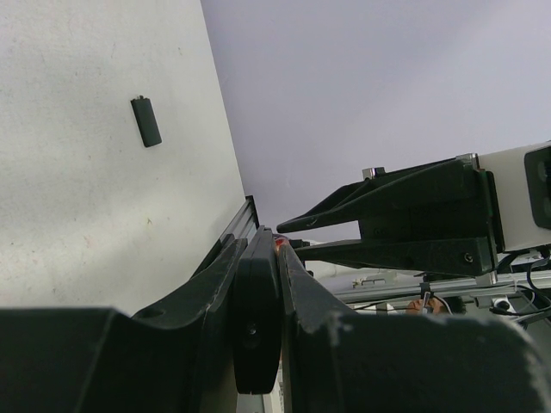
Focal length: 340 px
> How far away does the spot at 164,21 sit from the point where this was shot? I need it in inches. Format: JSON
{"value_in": 20.0}
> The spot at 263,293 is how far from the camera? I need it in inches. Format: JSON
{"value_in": 3.6}
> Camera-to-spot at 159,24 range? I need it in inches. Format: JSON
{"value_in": 19.1}
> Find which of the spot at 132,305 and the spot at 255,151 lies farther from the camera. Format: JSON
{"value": "spot at 255,151"}
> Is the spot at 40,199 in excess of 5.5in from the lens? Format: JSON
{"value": true}
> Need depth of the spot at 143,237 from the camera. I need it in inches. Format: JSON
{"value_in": 14.8}
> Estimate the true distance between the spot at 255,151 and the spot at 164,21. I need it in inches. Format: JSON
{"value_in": 13.7}
